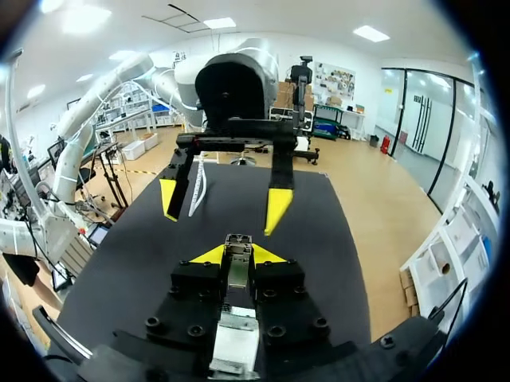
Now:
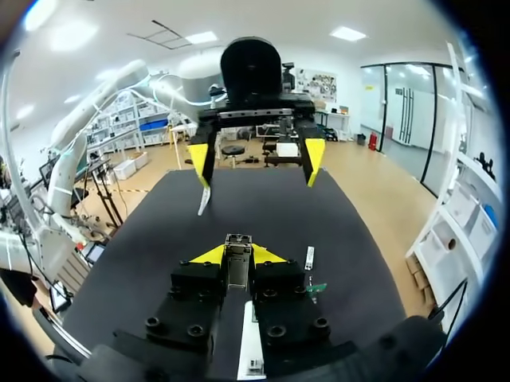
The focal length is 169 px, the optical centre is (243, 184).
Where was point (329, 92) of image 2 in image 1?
[347, 89]
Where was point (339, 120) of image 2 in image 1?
[354, 119]
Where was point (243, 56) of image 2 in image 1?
[218, 82]
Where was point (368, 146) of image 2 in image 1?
[380, 148]
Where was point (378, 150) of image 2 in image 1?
[390, 154]
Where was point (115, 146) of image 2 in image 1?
[127, 125]
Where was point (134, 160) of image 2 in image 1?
[144, 141]
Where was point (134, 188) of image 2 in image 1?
[141, 169]
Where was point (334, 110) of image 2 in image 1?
[350, 108]
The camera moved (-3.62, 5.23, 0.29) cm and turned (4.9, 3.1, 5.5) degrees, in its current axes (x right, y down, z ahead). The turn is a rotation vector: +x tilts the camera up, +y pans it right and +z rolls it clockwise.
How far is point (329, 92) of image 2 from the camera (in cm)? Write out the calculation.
In image 1: (347, 89)
Lens distortion: too large to triangulate
Estimated depth ≈ 344.1 cm
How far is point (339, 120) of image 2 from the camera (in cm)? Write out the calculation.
In image 1: (354, 119)
Lens distortion: too large to triangulate
Estimated depth ≈ 375.2 cm
